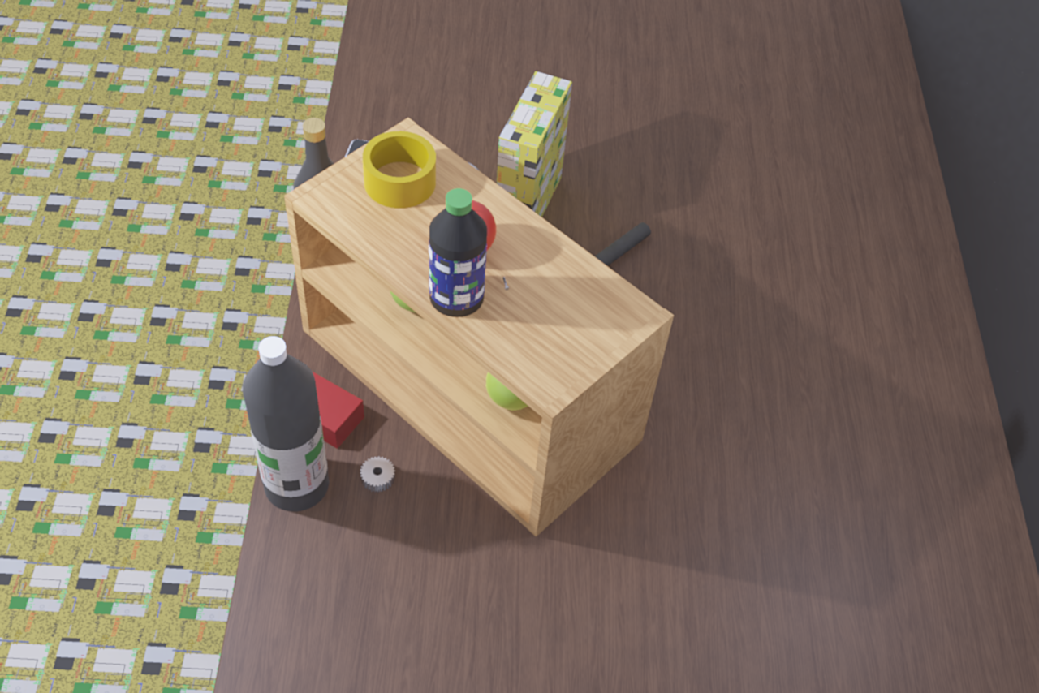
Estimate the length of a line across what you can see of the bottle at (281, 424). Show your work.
Real size ≈ 8.4 cm
Opposite edges: (251, 429), (320, 418)
Size in pixels = √((320 - 251)² + (429 - 418)²) = 70 px
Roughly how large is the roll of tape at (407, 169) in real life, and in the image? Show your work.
Real size ≈ 9.2 cm
Opposite edges: (363, 169), (435, 169)
Size in pixels = 435 - 363 = 72 px
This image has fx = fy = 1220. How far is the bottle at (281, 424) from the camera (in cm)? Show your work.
Distance = focal length · real size / size in pixels = 1220 · 8.4 / 70 = 146.4 cm
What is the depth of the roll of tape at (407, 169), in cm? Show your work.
Distance = focal length · real size / size in pixels = 1220 · 9.2 / 72 = 155.9 cm
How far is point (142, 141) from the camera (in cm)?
327.4
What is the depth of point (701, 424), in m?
1.757
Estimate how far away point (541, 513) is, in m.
1.588
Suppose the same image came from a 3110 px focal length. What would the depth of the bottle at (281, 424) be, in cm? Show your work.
Distance = focal length · real size / size in pixels = 3110 · 8.4 / 70 = 373.2 cm
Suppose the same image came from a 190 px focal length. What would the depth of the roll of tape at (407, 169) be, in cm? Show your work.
Distance = focal length · real size / size in pixels = 190 · 9.2 / 72 = 24.3 cm
